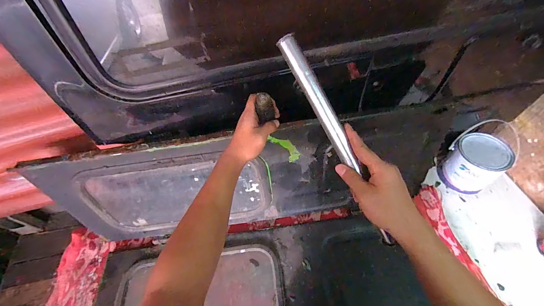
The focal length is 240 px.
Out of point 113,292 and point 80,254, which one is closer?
point 113,292

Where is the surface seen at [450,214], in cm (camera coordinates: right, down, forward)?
(57.5, 20.0, 78.4)

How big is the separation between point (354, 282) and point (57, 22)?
0.837 m

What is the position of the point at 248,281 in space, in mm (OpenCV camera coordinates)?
(-66, 363, 689)

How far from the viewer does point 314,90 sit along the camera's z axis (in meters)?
0.338

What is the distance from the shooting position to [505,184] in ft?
2.672

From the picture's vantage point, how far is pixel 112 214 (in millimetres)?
671

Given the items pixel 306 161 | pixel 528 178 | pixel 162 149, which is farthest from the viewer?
pixel 528 178

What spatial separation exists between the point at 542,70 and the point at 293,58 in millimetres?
811

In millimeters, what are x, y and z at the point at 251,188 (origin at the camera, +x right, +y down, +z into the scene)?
(-55, 99, 669)

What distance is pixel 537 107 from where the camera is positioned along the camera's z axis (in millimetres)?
715

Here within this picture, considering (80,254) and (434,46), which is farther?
(80,254)

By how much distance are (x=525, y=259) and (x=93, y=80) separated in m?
1.134

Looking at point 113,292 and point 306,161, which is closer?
point 306,161

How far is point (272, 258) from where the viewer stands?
0.717 m

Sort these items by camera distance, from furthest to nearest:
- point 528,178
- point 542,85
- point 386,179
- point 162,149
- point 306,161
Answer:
point 528,178 → point 542,85 → point 306,161 → point 162,149 → point 386,179

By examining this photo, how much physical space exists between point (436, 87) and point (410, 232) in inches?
17.42

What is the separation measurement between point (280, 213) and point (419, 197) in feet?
1.491

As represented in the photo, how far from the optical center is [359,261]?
70.3 cm

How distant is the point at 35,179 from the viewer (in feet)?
1.805

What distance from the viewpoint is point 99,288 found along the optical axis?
0.720 m

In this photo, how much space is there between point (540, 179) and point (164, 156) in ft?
3.567

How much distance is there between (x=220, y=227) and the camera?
1.259 ft
